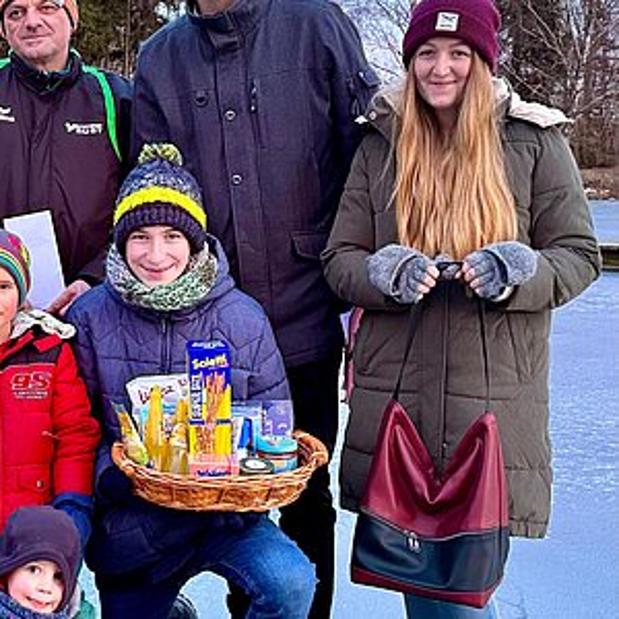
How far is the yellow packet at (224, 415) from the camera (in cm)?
188.5
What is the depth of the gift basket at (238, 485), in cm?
183.0
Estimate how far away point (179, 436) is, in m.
1.902
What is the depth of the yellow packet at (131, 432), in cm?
196.6
